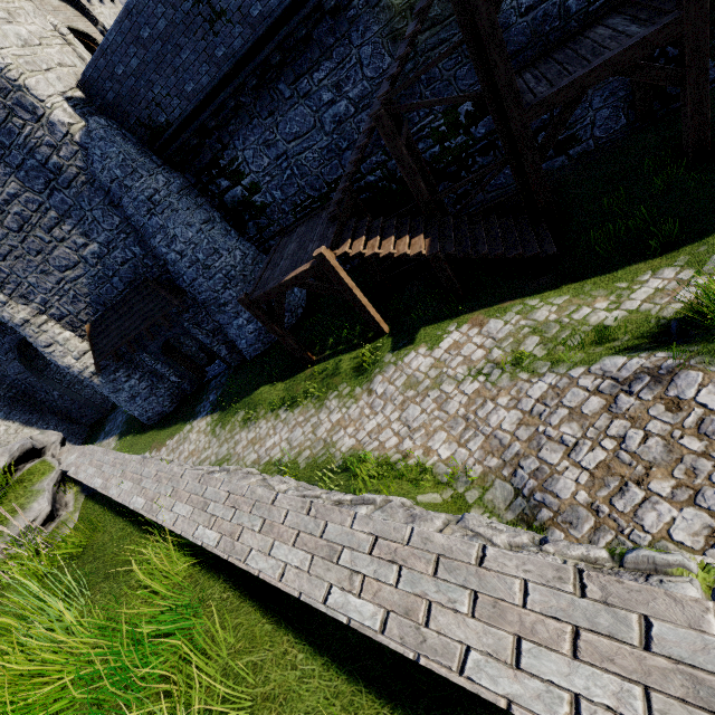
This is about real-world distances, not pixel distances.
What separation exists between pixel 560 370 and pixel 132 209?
13.6m

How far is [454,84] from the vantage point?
10.4 metres

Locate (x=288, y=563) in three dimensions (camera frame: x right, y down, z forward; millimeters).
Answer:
(-408, 1223, 2121)

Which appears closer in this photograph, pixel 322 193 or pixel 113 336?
pixel 322 193

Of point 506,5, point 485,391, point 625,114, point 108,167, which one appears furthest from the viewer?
point 108,167

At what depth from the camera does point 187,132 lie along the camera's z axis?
1196cm

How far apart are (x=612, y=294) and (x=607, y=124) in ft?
22.9

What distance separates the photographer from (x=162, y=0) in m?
9.52

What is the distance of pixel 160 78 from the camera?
10.9 m

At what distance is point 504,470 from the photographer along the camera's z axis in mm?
6086

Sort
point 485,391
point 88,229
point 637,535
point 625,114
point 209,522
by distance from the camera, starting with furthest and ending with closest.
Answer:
point 88,229
point 625,114
point 485,391
point 637,535
point 209,522

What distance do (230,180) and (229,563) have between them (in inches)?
543

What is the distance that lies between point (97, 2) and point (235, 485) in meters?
21.2

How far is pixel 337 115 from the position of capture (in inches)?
447

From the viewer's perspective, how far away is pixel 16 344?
805 inches

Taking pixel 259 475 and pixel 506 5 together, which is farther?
pixel 506 5

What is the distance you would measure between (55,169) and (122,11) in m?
5.03

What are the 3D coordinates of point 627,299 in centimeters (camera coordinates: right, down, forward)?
(518, -110, 686)

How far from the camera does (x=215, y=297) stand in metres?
13.9

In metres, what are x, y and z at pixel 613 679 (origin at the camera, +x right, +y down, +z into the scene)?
(0.81, 1.02, 1.13)

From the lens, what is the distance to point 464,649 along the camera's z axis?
4.57 feet

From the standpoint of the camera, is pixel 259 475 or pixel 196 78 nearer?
pixel 259 475

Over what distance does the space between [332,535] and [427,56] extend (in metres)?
12.5
